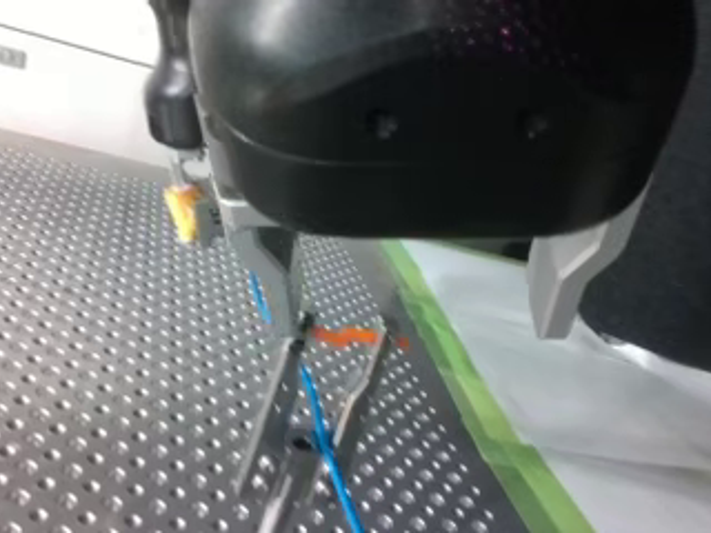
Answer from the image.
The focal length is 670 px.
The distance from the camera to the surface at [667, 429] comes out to 23.8 inches.
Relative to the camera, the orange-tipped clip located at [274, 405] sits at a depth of 7.3 inches.
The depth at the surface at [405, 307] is 25.4 inches.
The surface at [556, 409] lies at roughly 22.1 inches from the camera.
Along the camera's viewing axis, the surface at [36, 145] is 28.8 inches out.
